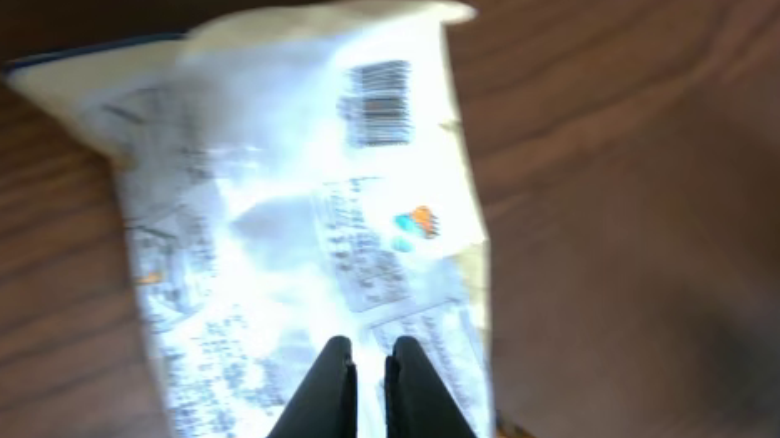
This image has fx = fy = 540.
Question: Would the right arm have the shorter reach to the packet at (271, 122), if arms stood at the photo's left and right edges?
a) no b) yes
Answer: a

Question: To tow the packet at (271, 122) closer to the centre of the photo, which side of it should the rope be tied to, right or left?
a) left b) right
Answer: b

